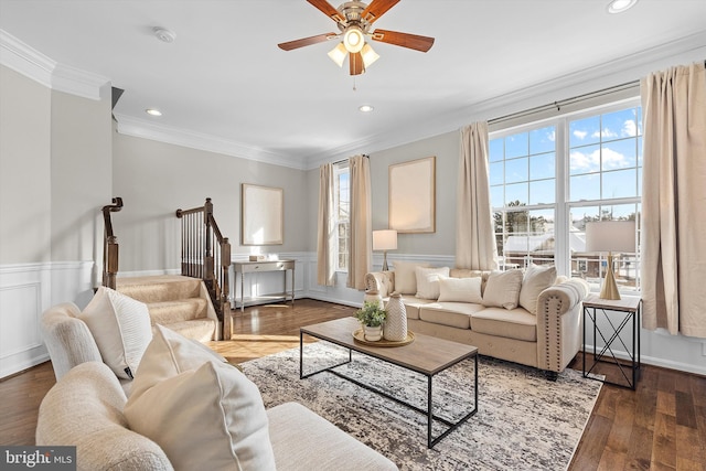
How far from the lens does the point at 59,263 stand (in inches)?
129

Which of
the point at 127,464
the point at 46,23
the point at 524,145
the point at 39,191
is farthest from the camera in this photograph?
the point at 524,145

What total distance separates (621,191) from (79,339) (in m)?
4.24

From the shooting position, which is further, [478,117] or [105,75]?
[478,117]

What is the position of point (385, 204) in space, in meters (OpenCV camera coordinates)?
(0.51, -0.49, 5.20)

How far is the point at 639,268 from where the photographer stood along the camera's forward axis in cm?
315

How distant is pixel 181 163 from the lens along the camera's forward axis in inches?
197

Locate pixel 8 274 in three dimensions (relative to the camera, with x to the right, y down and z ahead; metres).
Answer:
(-2.97, 0.33, 2.83)

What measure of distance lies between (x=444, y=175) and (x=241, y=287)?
12.2 feet

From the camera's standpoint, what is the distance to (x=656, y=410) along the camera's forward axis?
86.3 inches

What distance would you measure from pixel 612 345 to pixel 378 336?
2475 mm

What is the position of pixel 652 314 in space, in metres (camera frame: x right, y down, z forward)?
(2.61, 0.69, 2.87)

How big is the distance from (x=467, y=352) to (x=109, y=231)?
12.1 feet

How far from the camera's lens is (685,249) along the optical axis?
8.89ft

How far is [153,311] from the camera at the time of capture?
3.45 metres

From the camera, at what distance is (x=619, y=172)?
10.6 ft

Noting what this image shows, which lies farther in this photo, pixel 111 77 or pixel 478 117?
pixel 478 117

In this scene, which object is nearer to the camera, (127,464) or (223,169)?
(127,464)

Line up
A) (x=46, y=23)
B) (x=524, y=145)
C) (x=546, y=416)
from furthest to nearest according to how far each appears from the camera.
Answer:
1. (x=524, y=145)
2. (x=46, y=23)
3. (x=546, y=416)

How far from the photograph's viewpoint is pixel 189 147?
5086mm

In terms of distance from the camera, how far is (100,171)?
142 inches

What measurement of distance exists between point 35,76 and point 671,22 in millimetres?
5448

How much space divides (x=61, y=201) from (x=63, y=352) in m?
2.87
